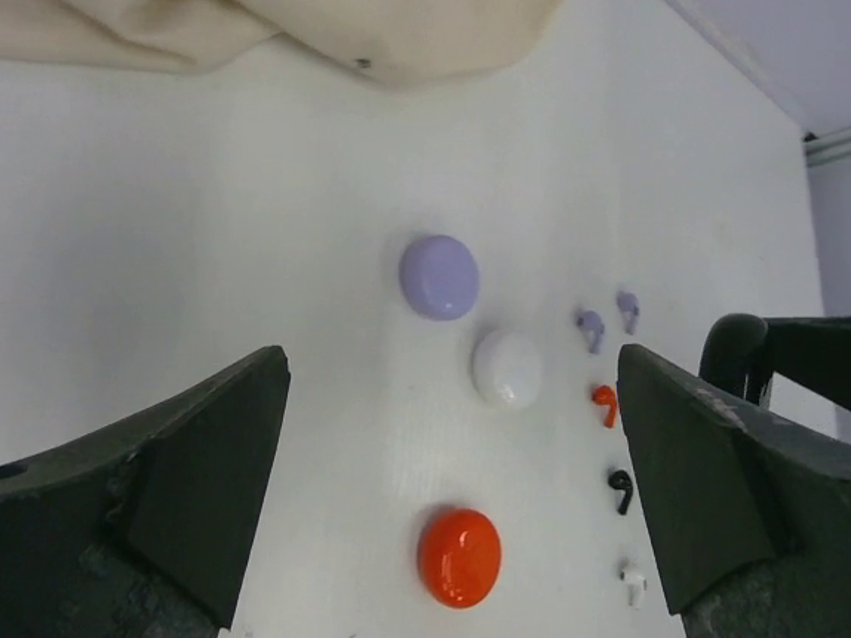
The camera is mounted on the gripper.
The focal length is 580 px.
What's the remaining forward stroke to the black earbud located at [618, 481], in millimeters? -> 72 mm
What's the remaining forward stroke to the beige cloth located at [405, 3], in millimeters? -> 227 mm
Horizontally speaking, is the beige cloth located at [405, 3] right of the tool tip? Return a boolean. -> false
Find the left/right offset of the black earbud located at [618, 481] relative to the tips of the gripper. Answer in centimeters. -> right by 11.8 cm
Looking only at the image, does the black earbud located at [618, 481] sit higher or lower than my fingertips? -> lower
